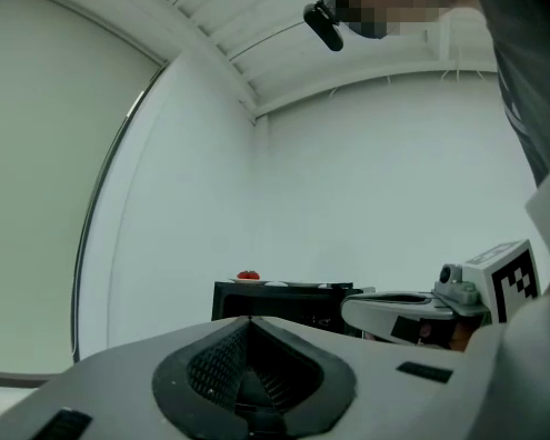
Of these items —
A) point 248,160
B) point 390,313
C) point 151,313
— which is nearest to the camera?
point 390,313

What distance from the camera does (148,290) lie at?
52.9 centimetres

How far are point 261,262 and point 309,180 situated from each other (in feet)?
2.387

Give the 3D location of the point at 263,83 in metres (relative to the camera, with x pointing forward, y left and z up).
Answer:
(1.474, 0.069, 1.389)

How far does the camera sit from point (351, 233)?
1056mm

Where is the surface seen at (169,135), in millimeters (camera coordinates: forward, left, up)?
(742, 544, 470)

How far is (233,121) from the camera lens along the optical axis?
132.9 centimetres

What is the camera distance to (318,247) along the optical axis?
1.123m

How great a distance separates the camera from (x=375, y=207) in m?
1.035

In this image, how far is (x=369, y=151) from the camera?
3.727 ft

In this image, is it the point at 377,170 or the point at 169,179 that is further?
the point at 377,170

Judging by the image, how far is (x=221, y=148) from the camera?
1127mm

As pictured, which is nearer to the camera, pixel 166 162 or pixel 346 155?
pixel 166 162

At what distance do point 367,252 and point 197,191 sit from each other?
1072mm

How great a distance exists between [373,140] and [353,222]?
649 mm

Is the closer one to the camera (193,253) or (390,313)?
(390,313)

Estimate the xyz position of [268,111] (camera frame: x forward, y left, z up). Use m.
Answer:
(1.621, 0.042, 1.139)

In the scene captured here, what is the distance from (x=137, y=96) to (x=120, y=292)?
1.101 meters

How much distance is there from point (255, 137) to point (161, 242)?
54.66 inches

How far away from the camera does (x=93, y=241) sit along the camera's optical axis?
0.376 meters

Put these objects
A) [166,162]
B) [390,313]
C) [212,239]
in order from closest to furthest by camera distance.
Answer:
[390,313] < [166,162] < [212,239]

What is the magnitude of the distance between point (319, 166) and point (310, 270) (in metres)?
0.780

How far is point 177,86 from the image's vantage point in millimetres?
807
